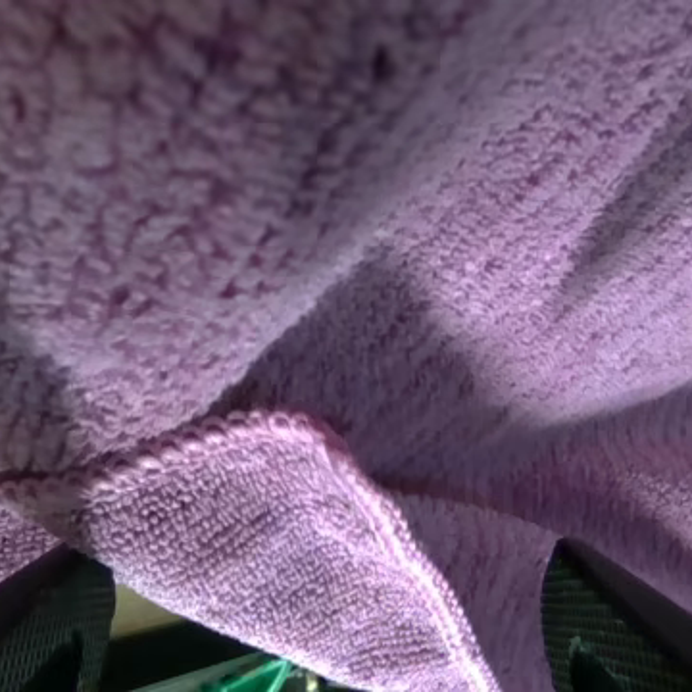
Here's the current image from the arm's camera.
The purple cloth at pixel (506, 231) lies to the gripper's right.
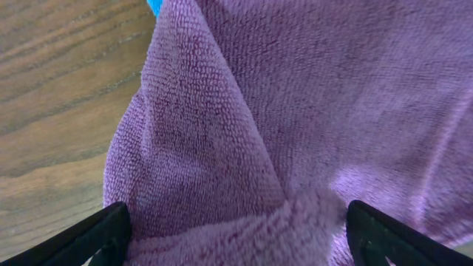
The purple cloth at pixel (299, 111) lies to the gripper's right.
